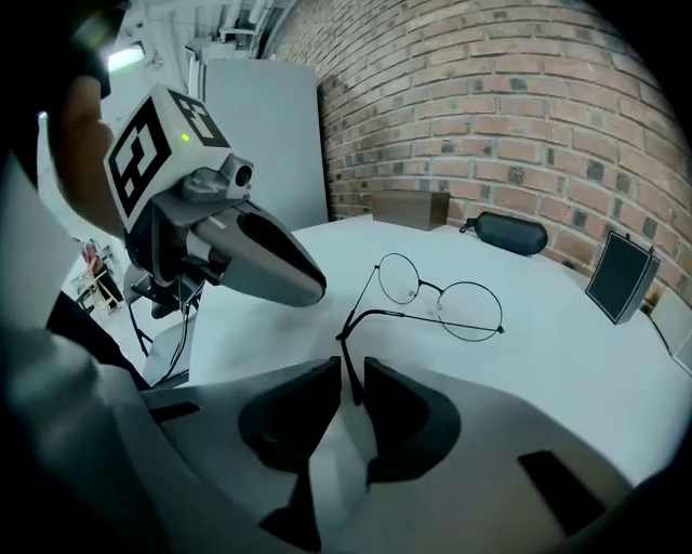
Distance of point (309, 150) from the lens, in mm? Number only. 627
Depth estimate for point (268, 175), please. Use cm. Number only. 57
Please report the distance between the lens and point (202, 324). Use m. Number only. 0.17
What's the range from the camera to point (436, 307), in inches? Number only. 6
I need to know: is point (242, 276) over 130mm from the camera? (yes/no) no
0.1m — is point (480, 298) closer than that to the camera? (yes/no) no
